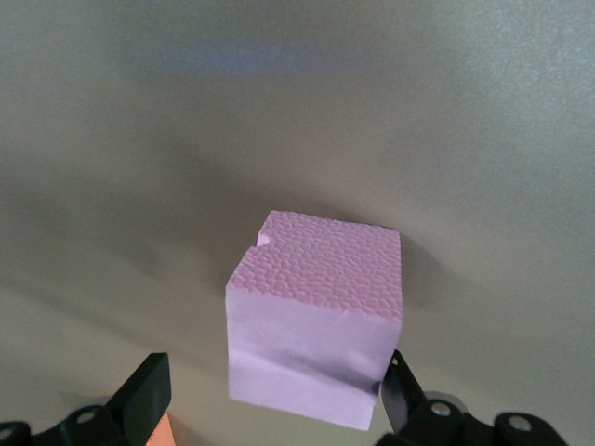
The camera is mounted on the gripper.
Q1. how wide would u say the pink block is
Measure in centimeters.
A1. 5.7 cm

